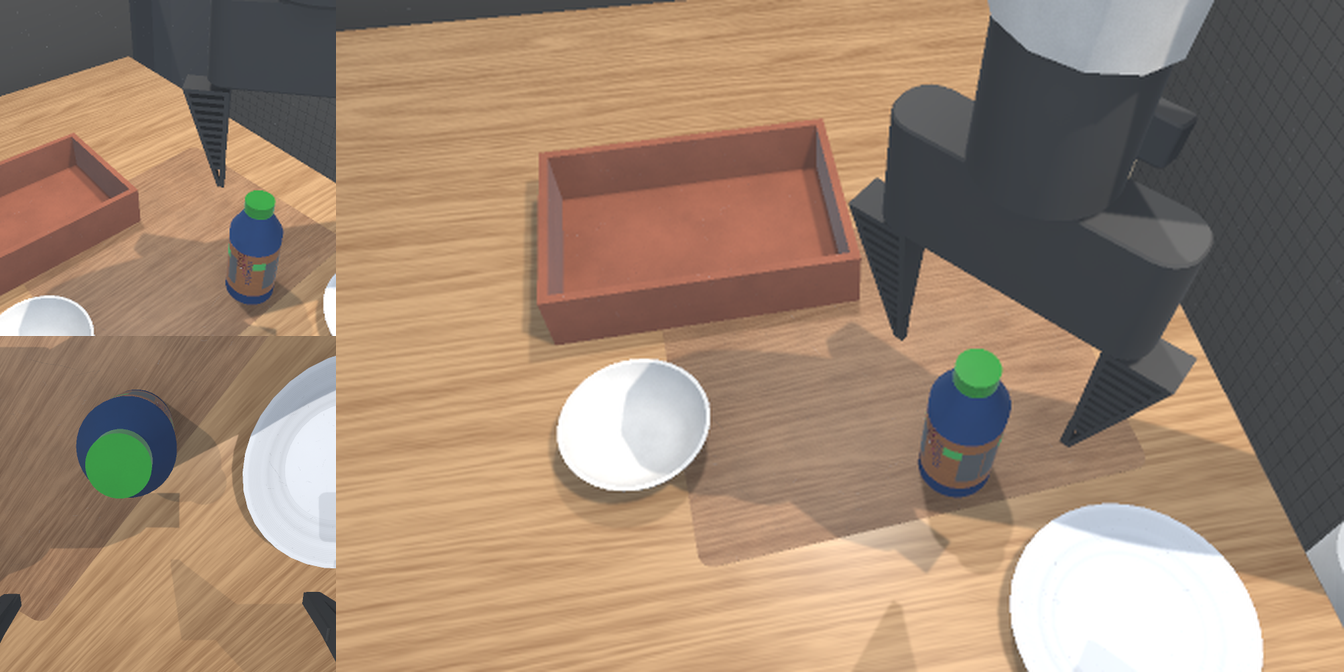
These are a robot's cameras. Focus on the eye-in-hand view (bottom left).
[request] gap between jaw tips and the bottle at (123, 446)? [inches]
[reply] 2.7 inches away.
